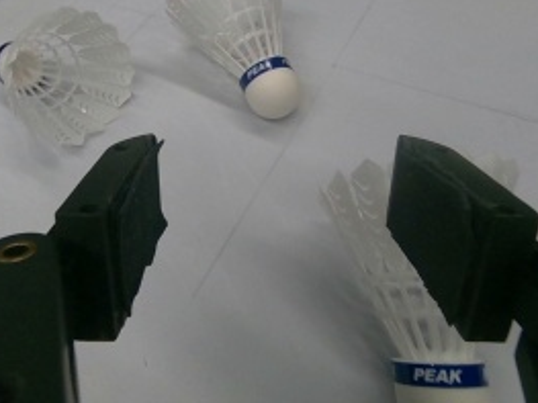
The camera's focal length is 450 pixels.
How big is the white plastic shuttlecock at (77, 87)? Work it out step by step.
True size ≈ 5.8 cm
Edge pixels: (31, 25), (105, 126)
Size in pixels = √((105 − 31)² + (126 − 25)²) = 125 px
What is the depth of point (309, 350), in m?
0.153
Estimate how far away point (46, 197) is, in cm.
20.5
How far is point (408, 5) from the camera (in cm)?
25.3
